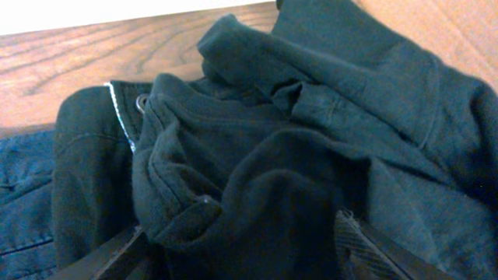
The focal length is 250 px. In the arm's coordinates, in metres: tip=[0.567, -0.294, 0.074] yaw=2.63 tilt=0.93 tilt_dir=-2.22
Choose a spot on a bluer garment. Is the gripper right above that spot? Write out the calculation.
Bluer garment: pixel (24, 194)
Where the gripper would land: (245, 231)
Offset right in the image ≈ -0.103 m
Offset up in the image ≈ 0.019 m
Image right, in the arm's axes = (cos(yaw), sin(yaw)) = (cos(2.63), sin(2.63)) = (-0.872, 0.490)
Image up, in the arm's axes = (-sin(yaw), cos(yaw)) = (-0.490, -0.872)
Move = offset right × image right + offset up × image up = -0.103 × (-0.872, 0.490) + 0.019 × (-0.490, -0.872) = (0.081, -0.067) m
Target = tip + move = (0.567, -0.294) + (0.081, -0.067) = (0.648, -0.361) m
Length of the move = √(0.081² + (-0.067)²) = 0.105 m
Lined up (within 0.02 m)? 0.105 ≥ 0.02, so no
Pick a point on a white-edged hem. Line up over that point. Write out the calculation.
White-edged hem: pixel (121, 115)
Where the gripper would land: (245, 231)
Offset right in the image ≈ -0.057 m
Offset up in the image ≈ 0.049 m
Image right, in the arm's axes = (cos(yaw), sin(yaw)) = (cos(2.63), sin(2.63)) = (-0.872, 0.490)
Image up, in the arm's axes = (-sin(yaw), cos(yaw)) = (-0.490, -0.872)
Move = offset right × image right + offset up × image up = -0.057 × (-0.872, 0.490) + 0.049 × (-0.490, -0.872) = (0.026, -0.071) m
Target = tip + move = (0.567, -0.294) + (0.026, -0.071) = (0.593, -0.365) m
Length of the move = √(0.026² + (-0.071)²) = 0.076 m
Lined up already (within 0.02 m)? 0.076 ≥ 0.02, so no
